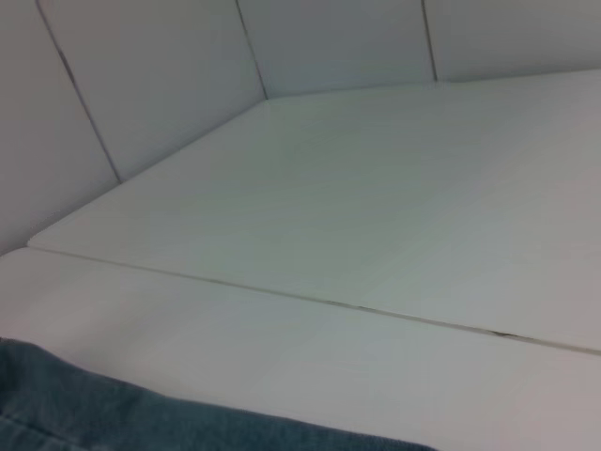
depth of the panelled white wall at 142,76:
916 millimetres
depth of the point at 527,355:
353 millimetres
depth of the point at 275,63:
1062 millimetres
